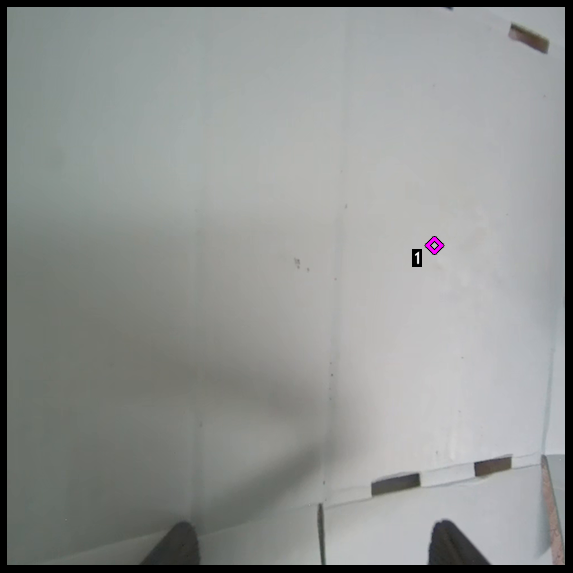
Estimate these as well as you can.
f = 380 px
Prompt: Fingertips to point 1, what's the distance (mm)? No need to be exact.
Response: 90 mm.

